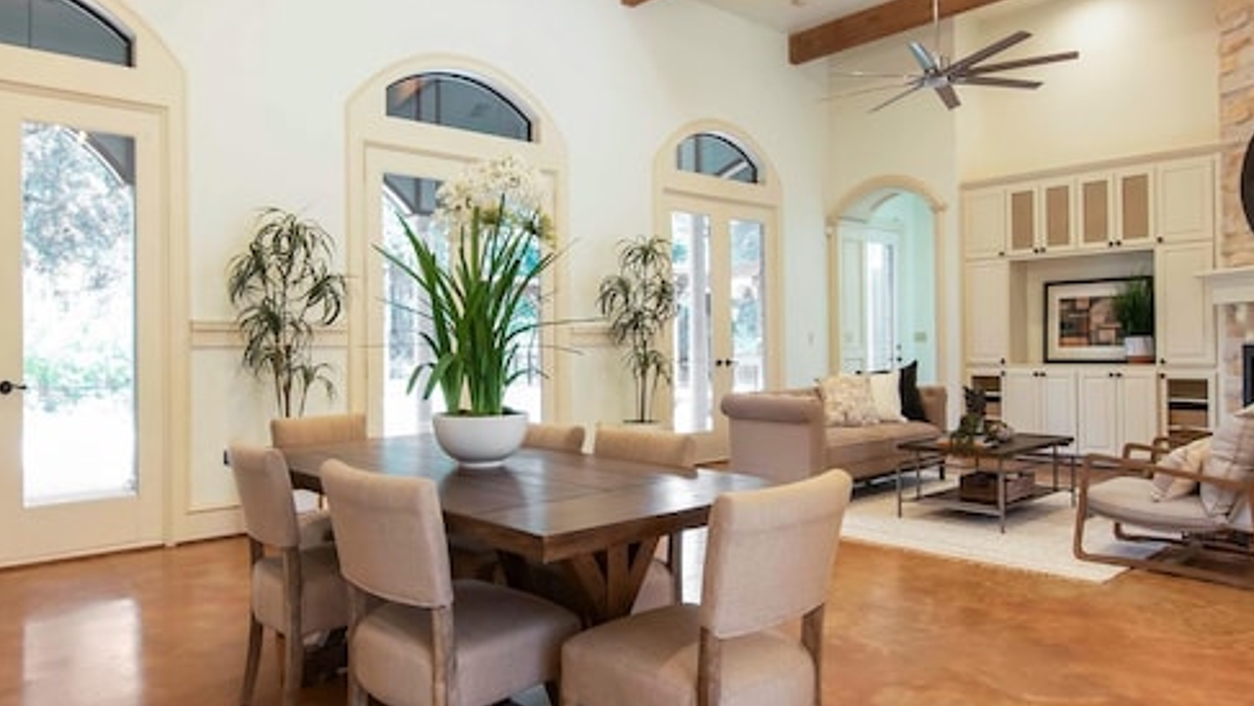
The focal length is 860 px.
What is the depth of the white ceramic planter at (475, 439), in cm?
271.7
